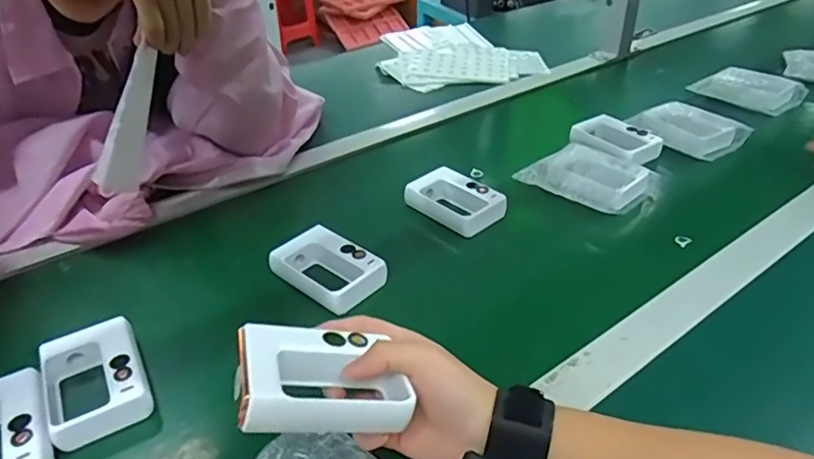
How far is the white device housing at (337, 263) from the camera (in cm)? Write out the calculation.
Edge pixels: (289, 240), (371, 294)
Real size ≈ 9.2 cm
Size in the image = √((371 - 289)² + (294 - 240)²) = 98 px
Focal length ≈ 570 px
Distance from the camera = focal length · real size / size in the image = 570 · 9.2 / 98 = 53.5 cm
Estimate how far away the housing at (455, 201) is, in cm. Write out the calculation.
Edge pixels: (413, 180), (496, 222)
Real size ≈ 10.1 cm
Size in the image = √((496 - 413)² + (222 - 180)²) = 93 px
Distance from the camera = focal length · real size / size in the image = 570 · 10.1 / 93 = 61.9 cm
